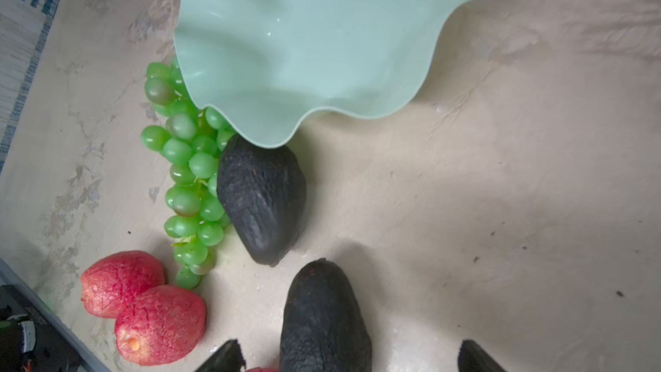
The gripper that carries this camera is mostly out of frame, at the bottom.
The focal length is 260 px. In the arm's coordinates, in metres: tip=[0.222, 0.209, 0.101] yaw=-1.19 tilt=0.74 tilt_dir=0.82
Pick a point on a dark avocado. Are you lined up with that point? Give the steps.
Dark avocado: at (325, 338)
Where the gripper would land, going straight down: (393, 315)
Error right in the picture ≈ -0.028 m
Error up in the picture ≈ -0.005 m
Picture right, in the arm's axes = (cos(yaw), sin(yaw)) = (cos(-1.19), sin(-1.19)) = (0.372, -0.928)
Picture up, in the arm's axes = (-sin(yaw), cos(yaw)) = (0.928, 0.372)
Move = error right × picture right + error up × picture up = -0.028 × (0.372, -0.928) + (-0.005) × (0.928, 0.372) = (-0.015, 0.024) m
New position = tip + move = (0.222, 0.209) + (-0.015, 0.024) = (0.207, 0.233) m
Length of the move = √((-0.015)² + 0.024²) = 0.028 m
Lined up (within 0.02 m)? 0.028 ≥ 0.02, so no
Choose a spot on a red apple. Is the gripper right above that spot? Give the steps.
Red apple: at (160, 325)
Where the gripper would land, going straight down: (393, 315)
Error right in the picture ≈ -0.164 m
Error up in the picture ≈ -0.009 m
Picture right, in the arm's axes = (cos(yaw), sin(yaw)) = (cos(-1.19), sin(-1.19)) = (0.372, -0.928)
Picture up, in the arm's axes = (-sin(yaw), cos(yaw)) = (0.928, 0.372)
Move = error right × picture right + error up × picture up = -0.164 × (0.372, -0.928) + (-0.009) × (0.928, 0.372) = (-0.069, 0.149) m
New position = tip + move = (0.222, 0.209) + (-0.069, 0.149) = (0.153, 0.358) m
Length of the move = √((-0.069)² + 0.149²) = 0.164 m
Lined up (within 0.02 m)? 0.164 ≥ 0.02, so no
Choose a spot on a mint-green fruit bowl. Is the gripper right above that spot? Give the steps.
Mint-green fruit bowl: at (284, 53)
Where the gripper would land, going straight down: (393, 315)
Error right in the picture ≈ -0.090 m
Error up in the picture ≈ 0.208 m
Picture right, in the arm's axes = (cos(yaw), sin(yaw)) = (cos(-1.19), sin(-1.19)) = (0.372, -0.928)
Picture up, in the arm's axes = (-sin(yaw), cos(yaw)) = (0.928, 0.372)
Move = error right × picture right + error up × picture up = -0.090 × (0.372, -0.928) + 0.208 × (0.928, 0.372) = (0.160, 0.161) m
New position = tip + move = (0.222, 0.209) + (0.160, 0.161) = (0.382, 0.370) m
Length of the move = √(0.160² + 0.161²) = 0.227 m
Lined up (within 0.02 m)? 0.227 ≥ 0.02, so no
